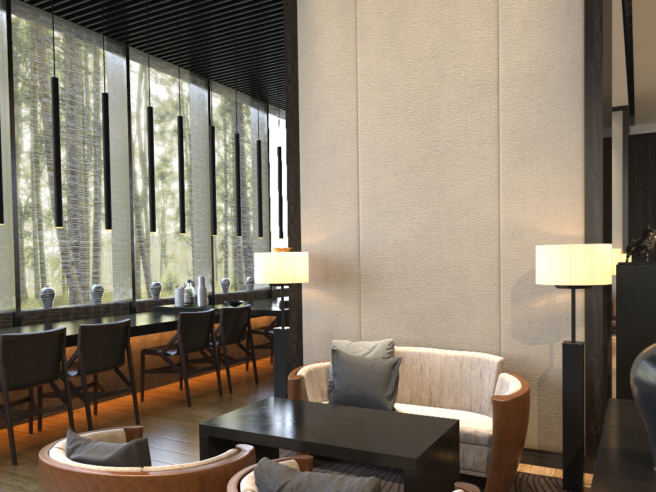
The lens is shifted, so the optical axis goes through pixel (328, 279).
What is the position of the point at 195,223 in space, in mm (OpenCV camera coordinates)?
(-1892, -797, 8111)

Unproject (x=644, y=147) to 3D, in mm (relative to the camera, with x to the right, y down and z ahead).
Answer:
(7504, -3132, 13462)

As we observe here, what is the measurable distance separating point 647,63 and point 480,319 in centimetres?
800

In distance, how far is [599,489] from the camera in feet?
5.85

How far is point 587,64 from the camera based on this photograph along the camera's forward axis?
3238 mm

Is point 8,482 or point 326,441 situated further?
point 8,482

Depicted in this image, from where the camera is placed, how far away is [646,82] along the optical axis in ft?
33.5

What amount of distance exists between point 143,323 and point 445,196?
3.15 m

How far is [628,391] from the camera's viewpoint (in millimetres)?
3638

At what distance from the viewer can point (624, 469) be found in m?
1.95

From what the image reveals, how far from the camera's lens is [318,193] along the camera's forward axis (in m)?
4.11

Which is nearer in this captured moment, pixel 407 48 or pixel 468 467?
pixel 468 467

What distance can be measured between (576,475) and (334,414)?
139 cm

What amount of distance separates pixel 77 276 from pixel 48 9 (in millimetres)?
2844

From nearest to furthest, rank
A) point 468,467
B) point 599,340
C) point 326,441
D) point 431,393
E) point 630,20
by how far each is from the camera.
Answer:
1. point 326,441
2. point 468,467
3. point 599,340
4. point 431,393
5. point 630,20

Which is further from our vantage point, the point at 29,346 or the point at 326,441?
the point at 29,346

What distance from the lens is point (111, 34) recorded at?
6.60 m

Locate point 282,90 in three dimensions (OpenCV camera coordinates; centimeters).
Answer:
(-71, -297, 889)

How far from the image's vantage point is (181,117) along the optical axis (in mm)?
6095

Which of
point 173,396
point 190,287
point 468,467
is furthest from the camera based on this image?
point 190,287

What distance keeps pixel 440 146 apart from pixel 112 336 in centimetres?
278

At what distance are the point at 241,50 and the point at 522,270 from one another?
5.26 m

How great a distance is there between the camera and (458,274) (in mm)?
3635
